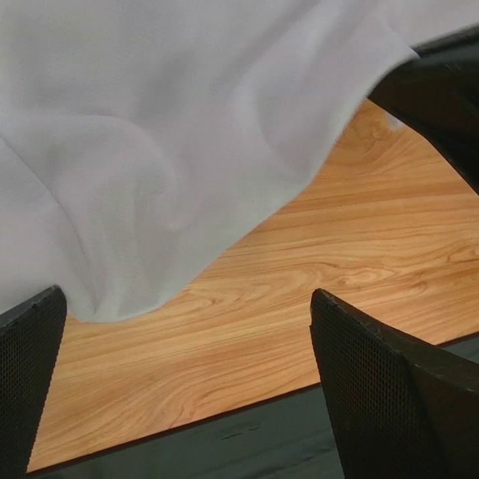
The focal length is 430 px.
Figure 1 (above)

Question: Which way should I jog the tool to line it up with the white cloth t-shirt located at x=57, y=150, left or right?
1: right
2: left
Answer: 2

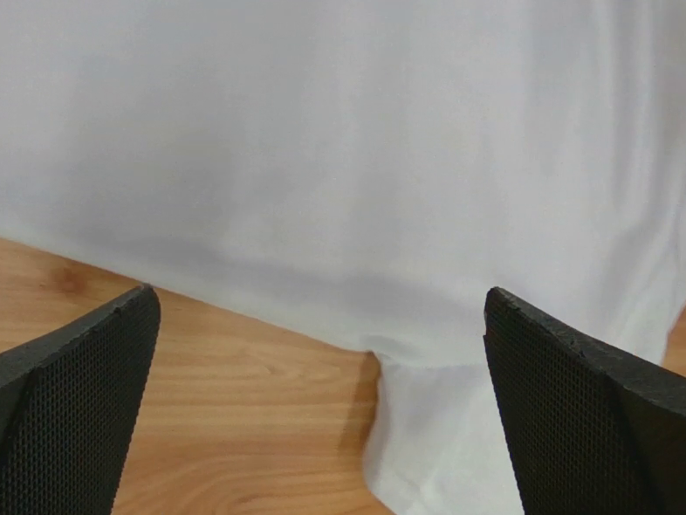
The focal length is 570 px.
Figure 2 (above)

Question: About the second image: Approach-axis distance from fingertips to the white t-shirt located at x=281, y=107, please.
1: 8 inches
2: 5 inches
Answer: 2

